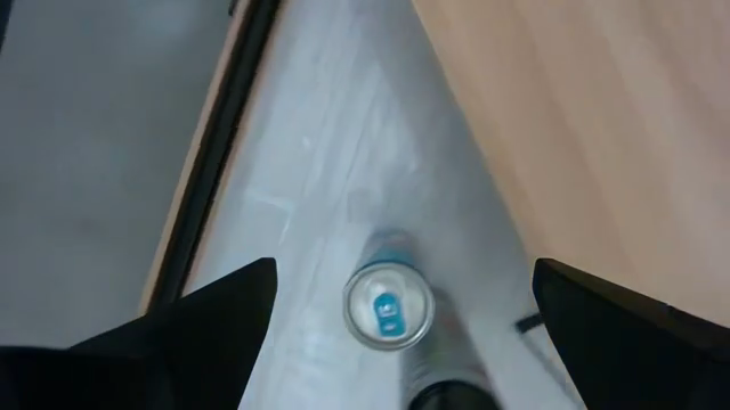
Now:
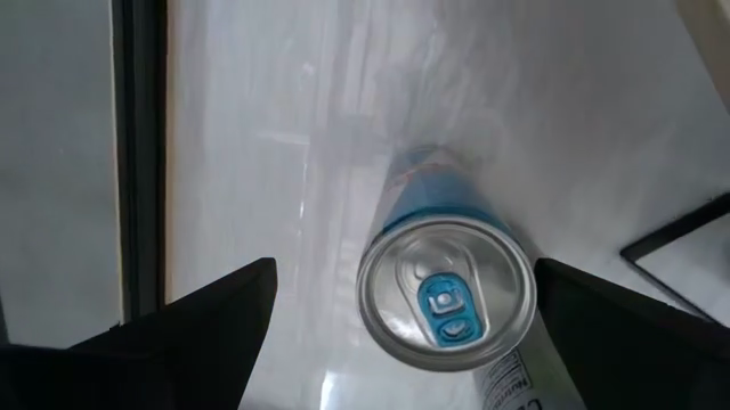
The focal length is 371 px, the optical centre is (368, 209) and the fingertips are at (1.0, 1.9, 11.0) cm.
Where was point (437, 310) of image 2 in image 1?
[382, 314]
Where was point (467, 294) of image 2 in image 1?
[398, 308]
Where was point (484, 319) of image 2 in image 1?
[405, 324]
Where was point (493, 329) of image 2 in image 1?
[409, 331]
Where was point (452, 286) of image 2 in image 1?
[391, 302]
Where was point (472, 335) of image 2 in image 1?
[398, 332]
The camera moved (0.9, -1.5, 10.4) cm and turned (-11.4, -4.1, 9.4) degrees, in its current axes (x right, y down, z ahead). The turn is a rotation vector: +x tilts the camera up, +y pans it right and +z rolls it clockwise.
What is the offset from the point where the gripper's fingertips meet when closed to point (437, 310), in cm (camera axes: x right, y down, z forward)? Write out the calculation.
Match in image 1: (382, 314)
Lens distortion: small
Corrected for the turn = (382, 314) rotated by (11.4, 4.1, -9.4) degrees = (418, 233)
Parallax in y = 233 - 310 = -77 px
Pixels from centre = 233 - 209 = 24 px
Depth = (focal length * move down - pixels from centre * move ahead) / parallax = (371 * (-1.5) - 24 * 10.4) / (-77) = (-556.5 - 249.6) / (-77) = -806.1 / (-77) = 10.5 cm
Right of the camera = (x - centre x) * depth / focal length = (437 - 368) * 10.5 / 371 = 2.0 cm
Down from the camera = (y - centre y) * depth / focal length = (310 - 209) * 10.5 / 371 = 2.9 cm
From the fingertips = (right, down, depth) - fingertips = (2.0, 2.9, 10.5) - (1.0, 1.9, 11.0) = (1.0, 1.0, -0.5) cm
Would the fingertips close on that exact spot? yes
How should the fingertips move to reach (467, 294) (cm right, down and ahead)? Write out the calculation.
Match in image 1: (398, 308)
Lens distortion: small
Corrected for the turn = (398, 308) rotated by (11.4, 4.1, -9.4) degrees = (433, 225)
Parallax in y = 225 - 294 = -69 px
Pixels from centre = 225 - 209 = 16 px
Depth = (focal length * move down - pixels from centre * move ahead) / parallax = (371 * (-1.5) - 16 * 10.4) / (-69) = (-556.5 - 166.4) / (-69) = -722.9 / (-69) = 10.5 cm
Right of the camera = (x - centre x) * depth / focal length = (467 - 368) * 10.5 / 371 = 2.8 cm
Down from the camera = (y - centre y) * depth / focal length = (294 - 209) * 10.5 / 371 = 2.4 cm
From the fingertips = (right, down, depth) - fingertips = (2.8, 2.4, 10.5) - (1.0, 1.9, 11.0) = (1.8, 0.5, -0.5) cm
Would the fingertips close on that exact spot? yes
